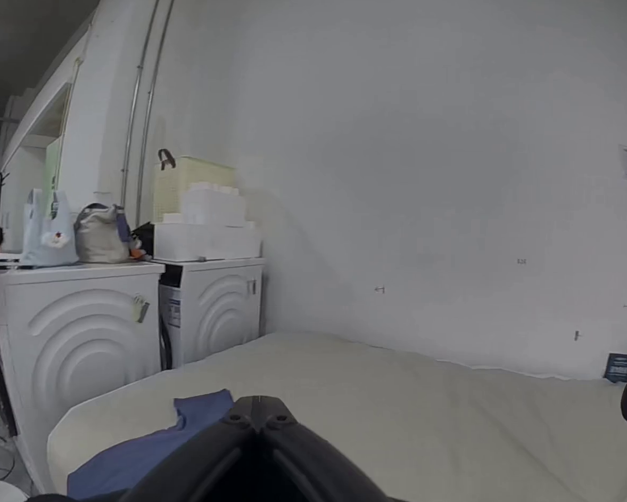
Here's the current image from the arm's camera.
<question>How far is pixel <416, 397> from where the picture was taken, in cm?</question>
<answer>83.1 centimetres.</answer>
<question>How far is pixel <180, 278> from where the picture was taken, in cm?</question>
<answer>103.6 centimetres.</answer>
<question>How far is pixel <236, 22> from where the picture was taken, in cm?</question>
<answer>183.1 centimetres.</answer>
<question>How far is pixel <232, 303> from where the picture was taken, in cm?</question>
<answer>132.8 centimetres.</answer>
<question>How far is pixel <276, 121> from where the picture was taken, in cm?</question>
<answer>167.5 centimetres.</answer>
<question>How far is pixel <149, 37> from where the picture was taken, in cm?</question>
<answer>159.2 centimetres.</answer>
